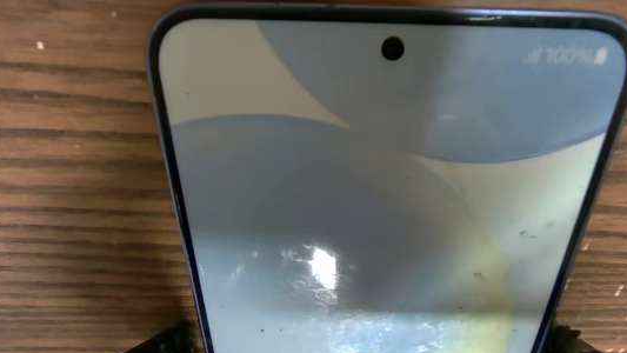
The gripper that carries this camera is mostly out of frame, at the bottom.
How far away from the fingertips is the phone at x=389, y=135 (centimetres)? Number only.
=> 5.6
